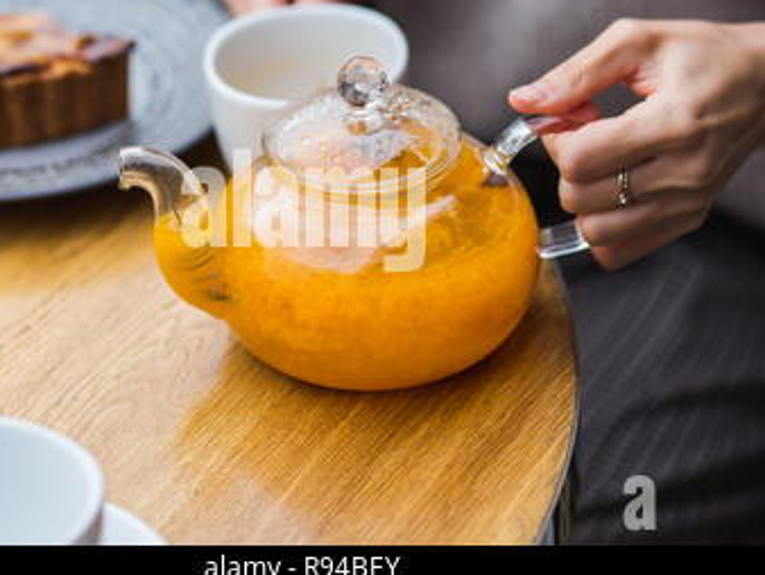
### Find the depth of the teapot spout at [179, 227]. Give it in mm. No need to be exact.
698 mm

### Hey, which is nearer the camera, the teapot lid or the slice of cake?
the teapot lid

### Distance from camera to the glass teapot at [358, 238]: does it exceed 300 mm? Return a boolean.
true

### Of the two, the point at [571, 5] and the point at [745, 87], which is closest to the camera?
the point at [745, 87]

### How far does the glass teapot at [358, 238] sit from the slice of cake at [28, 82], in mm? No need to be exact.
269 mm

### Guess how far the point at [573, 100] is from the lens. Give it in mm. No need to be exact.
710 mm

